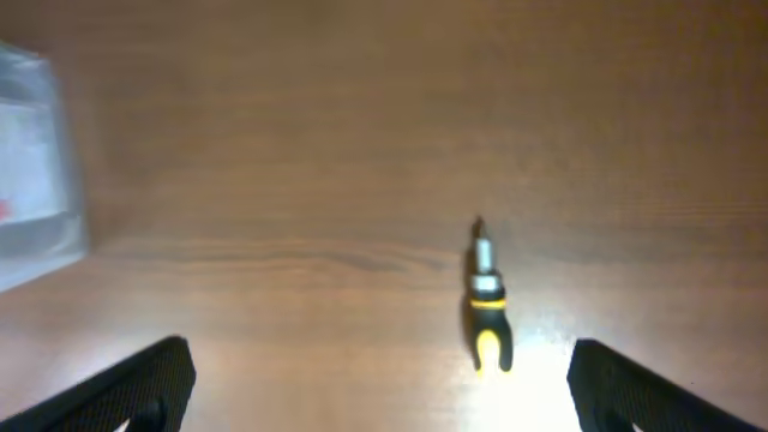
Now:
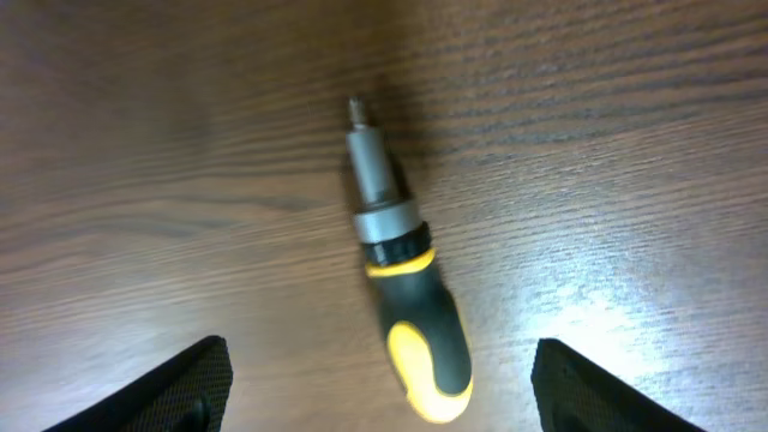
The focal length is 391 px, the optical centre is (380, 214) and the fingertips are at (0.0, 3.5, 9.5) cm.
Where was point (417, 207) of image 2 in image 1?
[502, 279]
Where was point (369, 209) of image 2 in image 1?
[480, 274]
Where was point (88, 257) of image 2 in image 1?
[309, 271]
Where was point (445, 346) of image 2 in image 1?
[505, 345]
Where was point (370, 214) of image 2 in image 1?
[481, 277]
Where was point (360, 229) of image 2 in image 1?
[472, 282]
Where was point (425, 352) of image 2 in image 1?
[497, 346]
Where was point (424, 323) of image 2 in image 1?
[498, 331]
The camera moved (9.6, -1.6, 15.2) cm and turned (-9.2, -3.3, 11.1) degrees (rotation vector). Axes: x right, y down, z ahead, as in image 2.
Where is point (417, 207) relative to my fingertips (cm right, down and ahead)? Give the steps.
Match in image 1: (502, 279)
Lens distortion: small
Without the rotation = (502, 279) rotated by (9.2, 3.3, -11.1) degrees = (530, 190)
Disparity in x = 530 - 417 = 113 px
Pixels from centre = 530 - 380 = 150 px
Depth = (focal length * move right - pixels from centre * move ahead) / disparity = (391 * 9.6 - 150 * 15.2) / 113 = (3753.6 - 2280) / 113 = 1473.6 / 113 = 13.0 cm
Right of the camera = (x - centre x) * depth / focal length = (417 - 380) * 13.0 / 391 = 1.2 cm
Down from the camera = (y - centre y) * depth / focal length = (207 - 214) * 13.0 / 391 = -0.2 cm
Offset = (right, down, depth) - fingertips = (1.2, -0.2, 13.0) - (0.0, 3.5, 9.5) = (1.2, -3.7, 3.5) cm
Between the fingers? no
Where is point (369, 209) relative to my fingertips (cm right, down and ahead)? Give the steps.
Match in image 1: (480, 274)
Lens distortion: small
Without the rotation = (480, 274) rotated by (9.2, 3.3, -11.1) degrees = (507, 189)
Disparity in x = 507 - 369 = 138 px
Pixels from centre = 507 - 380 = 127 px
Depth = (focal length * move right - pixels from centre * move ahead) / disparity = (391 * 9.6 - 127 * 15.2) / 138 = (3753.6 - 1930.4) / 138 = 1823.2 / 138 = 13.2 cm
Right of the camera = (x - centre x) * depth / focal length = (369 - 380) * 13.2 / 391 = -0.4 cm
Down from the camera = (y - centre y) * depth / focal length = (209 - 214) * 13.2 / 391 = -0.2 cm
Offset = (right, down, depth) - fingertips = (-0.4, -0.2, 13.2) - (0.0, 3.5, 9.5) = (-0.4, -3.7, 3.7) cm
Between the fingers? no
